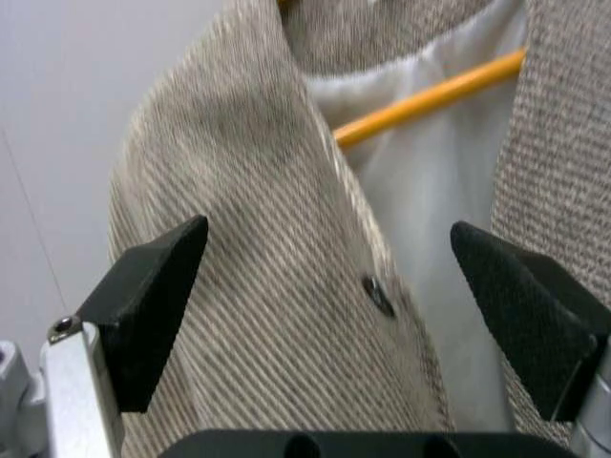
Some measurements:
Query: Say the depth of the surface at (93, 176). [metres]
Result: about 0.523 metres
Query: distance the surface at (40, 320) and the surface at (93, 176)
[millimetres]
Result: about 185 millimetres
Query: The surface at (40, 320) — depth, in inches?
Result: about 18.5 inches
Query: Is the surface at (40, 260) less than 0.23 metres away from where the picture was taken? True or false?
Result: false
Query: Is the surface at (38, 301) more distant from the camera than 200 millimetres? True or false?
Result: true
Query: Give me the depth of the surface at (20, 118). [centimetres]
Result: about 47.4 centimetres
